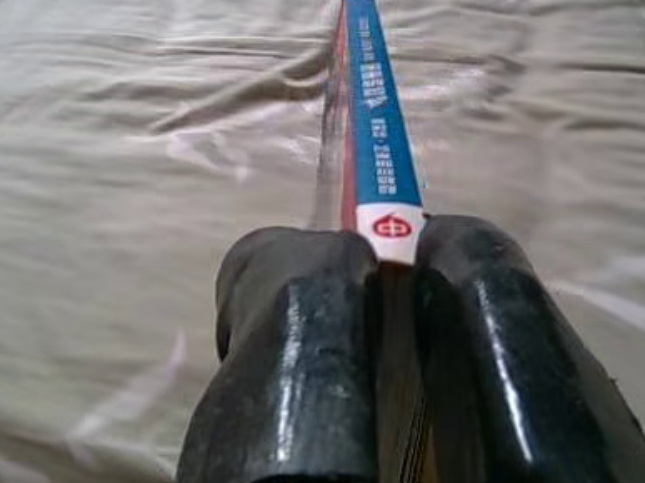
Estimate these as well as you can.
- Less than 31 inches between the lens and pixel (x=245, y=49)? (yes/no)
- Yes.
- distance camera pixel (x=287, y=99)
Round it. Tell me briefly.
- About 18 inches.
- How far into the scene is pixel (x=39, y=277), counting from the camera? Round it. Tell me briefly.
- About 16 inches.
- What's the distance from my viewpoint to pixel (x=560, y=209)? Round it. Tell me briefly.
- That's 15 inches.
- What's nearer the camera in this picture, pixel (x=604, y=393) or pixel (x=389, y=77)? Tell me briefly.
- Pixel (x=604, y=393) is nearer the lens.
- Give me the depth of pixel (x=92, y=75). Round it. Tell me briefly.
- Its depth is about 20 inches.
